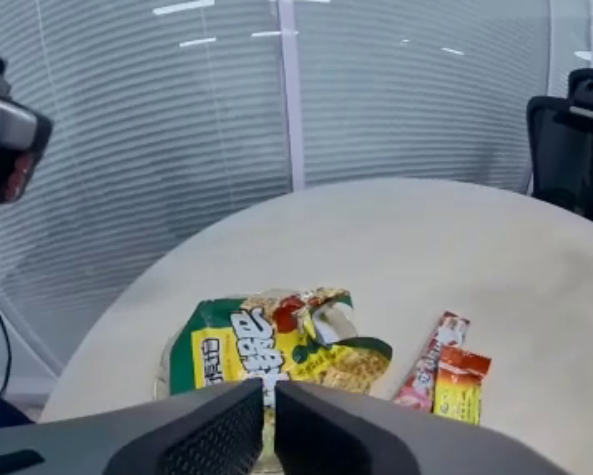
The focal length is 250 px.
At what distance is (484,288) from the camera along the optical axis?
25.7 centimetres

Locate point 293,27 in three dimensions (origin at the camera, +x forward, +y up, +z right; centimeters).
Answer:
(46.6, 46.1, 0.3)

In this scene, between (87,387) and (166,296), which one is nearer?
(87,387)

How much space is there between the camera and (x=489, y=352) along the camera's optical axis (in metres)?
0.184

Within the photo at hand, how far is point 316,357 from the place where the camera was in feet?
0.525

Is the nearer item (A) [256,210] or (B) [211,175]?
(A) [256,210]

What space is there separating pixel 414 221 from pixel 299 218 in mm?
199

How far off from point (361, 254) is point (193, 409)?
29.1cm

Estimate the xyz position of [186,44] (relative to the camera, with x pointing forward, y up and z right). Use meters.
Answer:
(0.432, 0.418, -0.221)

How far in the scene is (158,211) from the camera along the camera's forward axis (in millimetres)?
576

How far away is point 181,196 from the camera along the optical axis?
578 millimetres

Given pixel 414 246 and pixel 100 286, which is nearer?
pixel 414 246

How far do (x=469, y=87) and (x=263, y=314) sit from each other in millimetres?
921

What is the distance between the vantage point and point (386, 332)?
217 millimetres

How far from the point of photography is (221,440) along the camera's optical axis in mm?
67

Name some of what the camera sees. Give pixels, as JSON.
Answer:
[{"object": "round see-through bowl", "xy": [163, 374]}]

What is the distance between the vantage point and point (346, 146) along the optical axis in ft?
2.125

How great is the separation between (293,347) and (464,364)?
0.430ft
